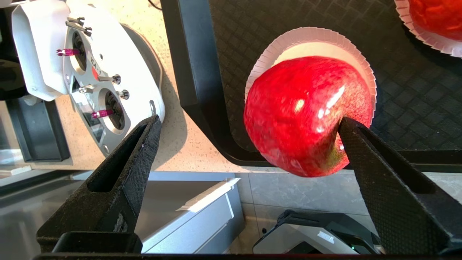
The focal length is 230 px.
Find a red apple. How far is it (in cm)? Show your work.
Position in the image: (310, 91)
Edge pixels: (276, 165), (337, 59)
Apparent size = √((337 − 276)² + (165 − 59)²) = 122 px
True size ≈ 7.4 cm
Distance from the camera = focal length × true size / apparent size = 230 × 7.4 / 122 = 14.0 cm
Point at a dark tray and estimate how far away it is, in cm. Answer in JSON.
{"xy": [417, 119], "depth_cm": 15.6}
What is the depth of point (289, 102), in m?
0.130
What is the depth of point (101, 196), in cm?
7.3
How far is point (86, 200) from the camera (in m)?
0.072
